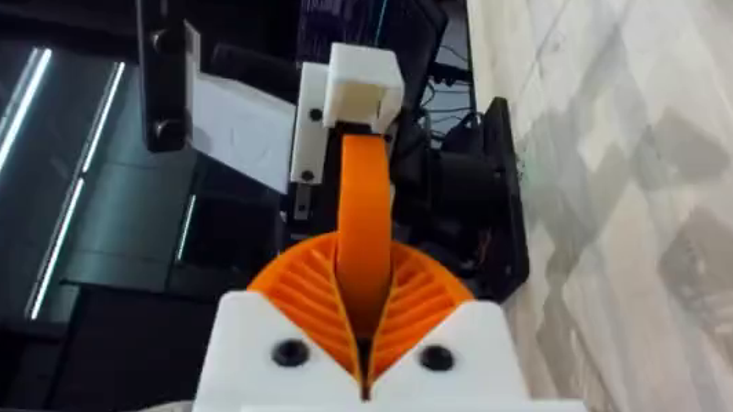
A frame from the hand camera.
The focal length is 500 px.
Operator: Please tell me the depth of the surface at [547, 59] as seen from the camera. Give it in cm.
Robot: 43.1
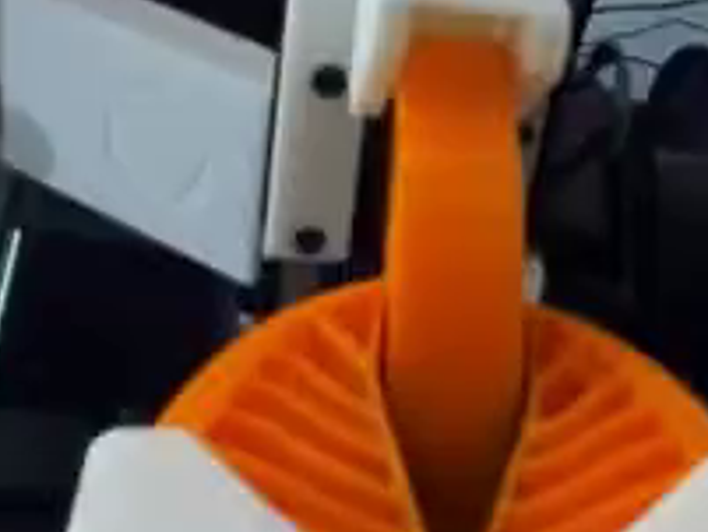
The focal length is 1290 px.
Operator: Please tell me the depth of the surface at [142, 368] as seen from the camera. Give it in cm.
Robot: 302.4
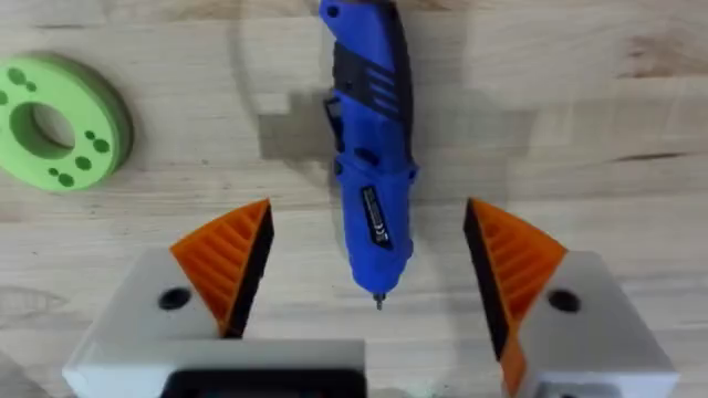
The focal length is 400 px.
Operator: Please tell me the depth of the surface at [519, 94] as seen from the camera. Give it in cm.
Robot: 27.5
